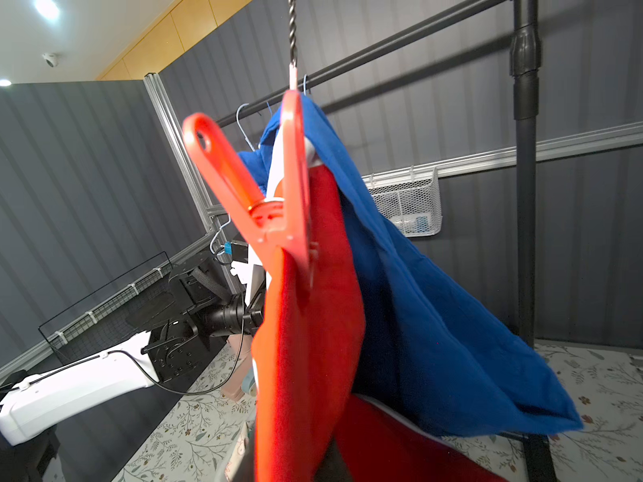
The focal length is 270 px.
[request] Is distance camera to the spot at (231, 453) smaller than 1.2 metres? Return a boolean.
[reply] True
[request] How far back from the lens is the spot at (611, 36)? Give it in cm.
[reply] 49.0 centimetres.
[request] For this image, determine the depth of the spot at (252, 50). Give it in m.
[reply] 0.698 metres.
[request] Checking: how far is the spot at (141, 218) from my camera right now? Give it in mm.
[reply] 817 millimetres.
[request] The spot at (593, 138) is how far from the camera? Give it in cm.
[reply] 54.4 centimetres.
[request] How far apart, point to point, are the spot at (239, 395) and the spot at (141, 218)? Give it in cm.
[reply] 60.1 centimetres.
